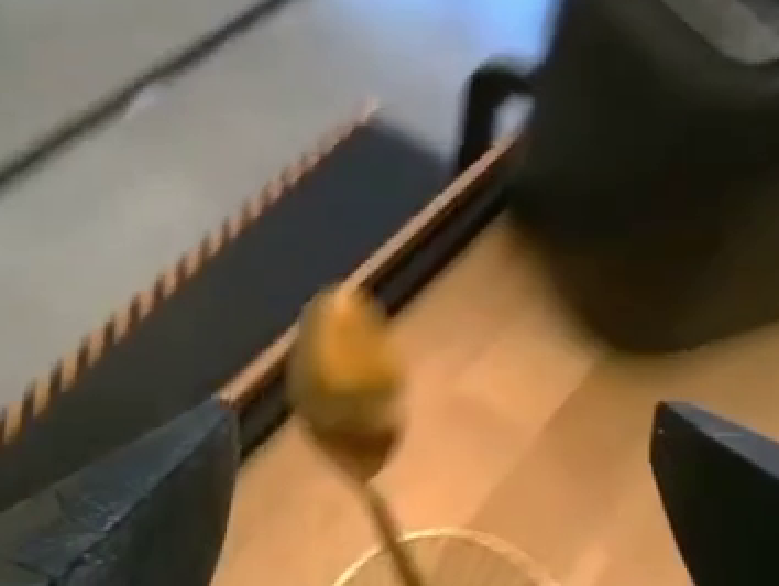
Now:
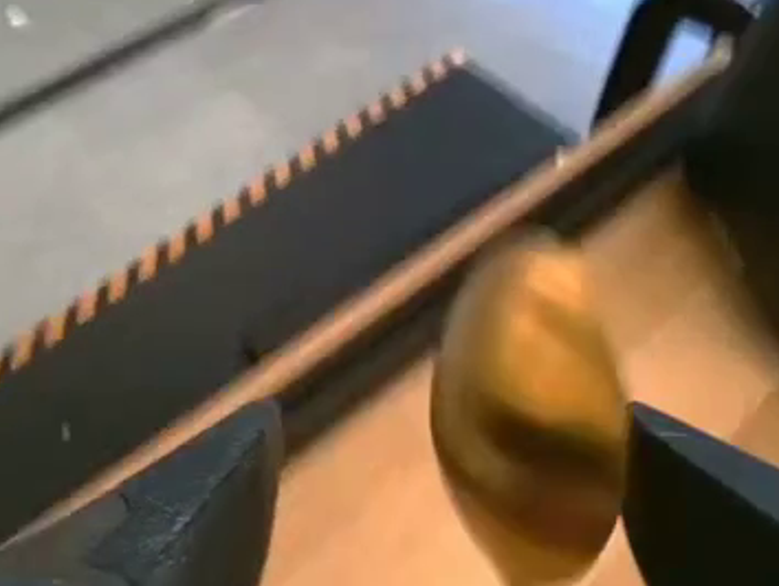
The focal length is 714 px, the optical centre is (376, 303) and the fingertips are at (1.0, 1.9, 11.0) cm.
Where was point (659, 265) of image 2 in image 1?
[502, 287]
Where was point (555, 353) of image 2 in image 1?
[351, 350]
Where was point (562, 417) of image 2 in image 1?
[359, 387]
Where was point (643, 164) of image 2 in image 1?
[475, 215]
